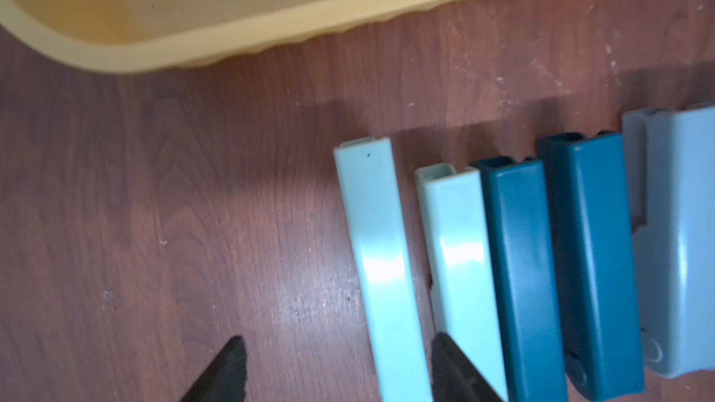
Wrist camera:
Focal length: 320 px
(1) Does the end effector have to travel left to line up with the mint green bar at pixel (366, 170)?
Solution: No.
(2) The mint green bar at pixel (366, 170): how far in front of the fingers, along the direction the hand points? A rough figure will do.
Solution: 7 centimetres.
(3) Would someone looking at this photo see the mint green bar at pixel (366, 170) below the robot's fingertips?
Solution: No.
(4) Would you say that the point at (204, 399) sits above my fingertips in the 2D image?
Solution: No.
